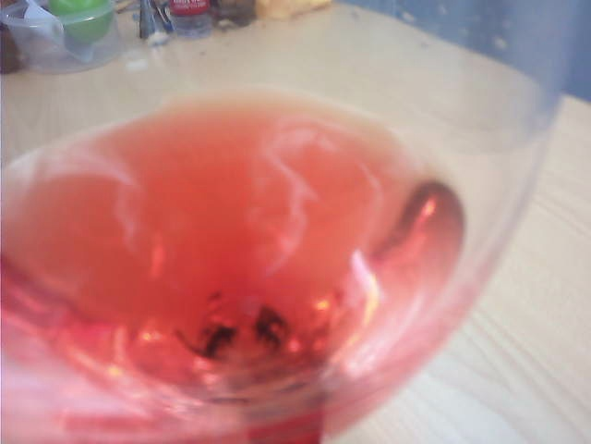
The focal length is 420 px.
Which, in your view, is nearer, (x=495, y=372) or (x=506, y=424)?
(x=506, y=424)

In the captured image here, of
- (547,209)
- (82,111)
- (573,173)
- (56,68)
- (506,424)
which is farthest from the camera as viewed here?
(56,68)

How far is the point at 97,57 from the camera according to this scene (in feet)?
2.27

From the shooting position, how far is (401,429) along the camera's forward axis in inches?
8.08

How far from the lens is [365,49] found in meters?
0.69

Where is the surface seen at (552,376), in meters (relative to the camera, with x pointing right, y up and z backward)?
(0.134, -0.083, -0.224)

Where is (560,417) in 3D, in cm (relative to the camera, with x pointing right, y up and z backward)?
(12.7, -9.7, -20.6)

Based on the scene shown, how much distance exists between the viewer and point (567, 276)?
0.921 ft

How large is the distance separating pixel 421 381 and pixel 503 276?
0.342ft

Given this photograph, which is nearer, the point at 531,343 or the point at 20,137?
the point at 531,343

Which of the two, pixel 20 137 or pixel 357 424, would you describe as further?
pixel 20 137

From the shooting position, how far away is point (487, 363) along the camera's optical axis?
0.761 feet

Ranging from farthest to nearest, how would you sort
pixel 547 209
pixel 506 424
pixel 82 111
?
pixel 82 111
pixel 547 209
pixel 506 424

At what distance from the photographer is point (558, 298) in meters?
0.27

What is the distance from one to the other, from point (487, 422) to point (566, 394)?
1.86 inches

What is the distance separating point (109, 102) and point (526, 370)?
0.56 m

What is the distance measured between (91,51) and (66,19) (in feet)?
0.18

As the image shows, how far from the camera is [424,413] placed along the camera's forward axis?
8.33 inches

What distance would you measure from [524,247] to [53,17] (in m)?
0.72

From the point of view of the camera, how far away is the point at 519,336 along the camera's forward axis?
0.804ft

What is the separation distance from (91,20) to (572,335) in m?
0.74

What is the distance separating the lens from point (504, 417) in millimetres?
208

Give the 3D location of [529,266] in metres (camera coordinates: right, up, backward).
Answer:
(0.157, -0.032, -0.289)
